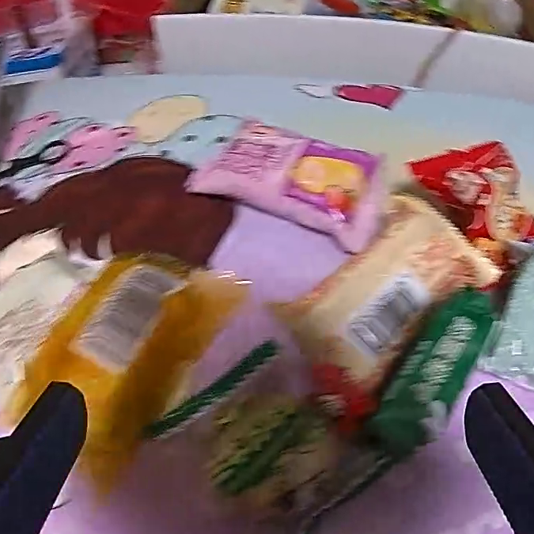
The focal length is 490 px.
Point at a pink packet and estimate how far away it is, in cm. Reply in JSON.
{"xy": [320, 185], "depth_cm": 25.6}
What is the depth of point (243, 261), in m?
0.259
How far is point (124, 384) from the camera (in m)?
0.171
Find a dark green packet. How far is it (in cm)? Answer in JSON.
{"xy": [417, 403], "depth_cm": 16.5}
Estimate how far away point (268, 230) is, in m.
0.274
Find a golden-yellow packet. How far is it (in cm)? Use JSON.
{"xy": [126, 342], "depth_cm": 17.5}
